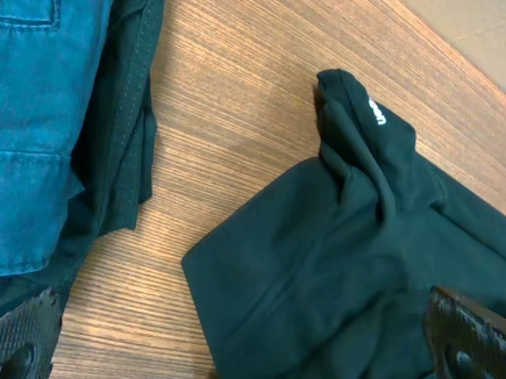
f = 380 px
how much to nudge the hand left or right for the dark garment located at column 312, row 273
Measure in millimeters. Roughly is fine. Just the number. Positive means left.
-48
how far forward along the gripper's pointing direction is the dark garment located at column 312, row 273 relative to the finger tips
Measure in millimeters. Roughly is fine. Just the number.
136
